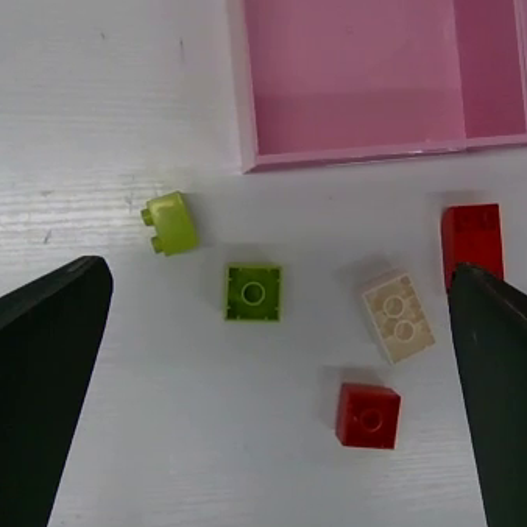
> Does the red lego @ [367, 406] fit in 50 millimetres of space side to side?
yep
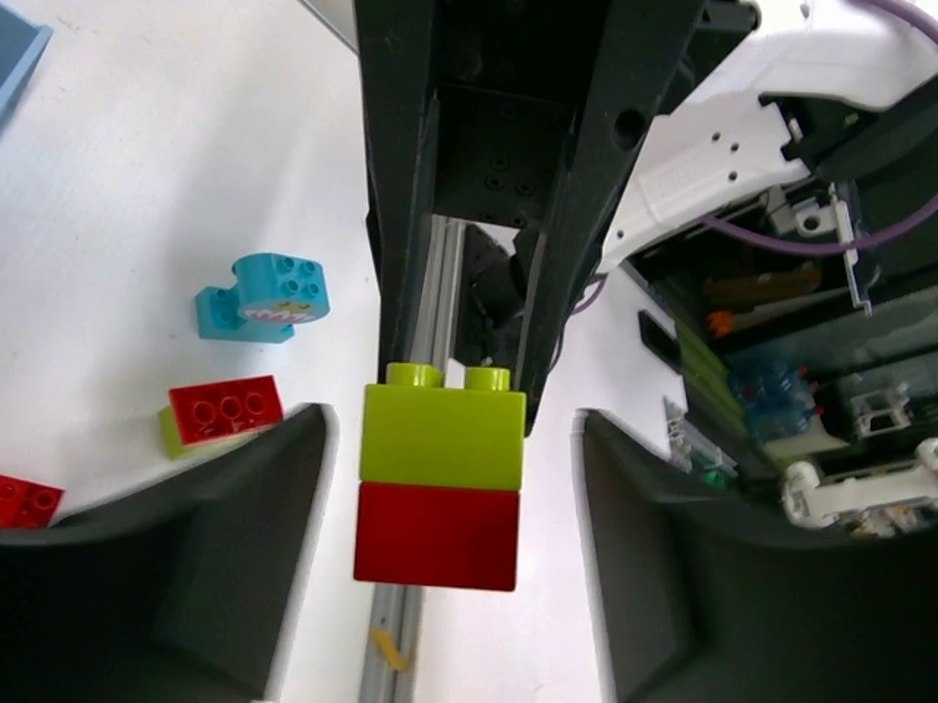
> Does the cyan lego @ [279, 293] fit in 200 millimetres of space side to side?
yep
